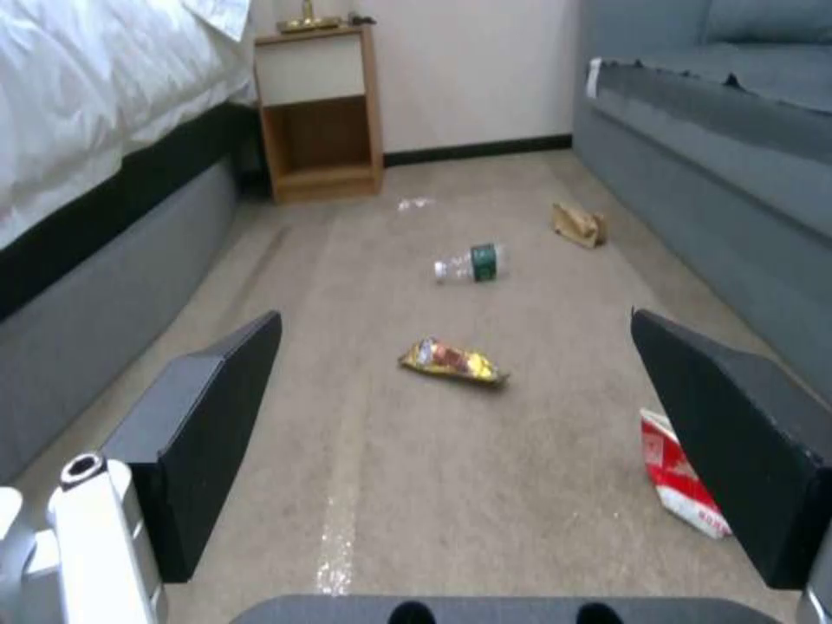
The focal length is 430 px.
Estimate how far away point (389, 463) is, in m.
0.634
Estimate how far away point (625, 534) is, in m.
0.516
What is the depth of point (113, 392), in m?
0.820
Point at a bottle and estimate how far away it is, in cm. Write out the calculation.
Location: (481, 263)
Edge pixels: (435, 269), (505, 259)
Apparent size = √((505 - 435)² + (269 - 259)²) = 71 px
Physical size ≈ 17.2 cm
Depth = focal length · physical size / apparent size = 430 · 17.2 / 71 = 104.2 cm
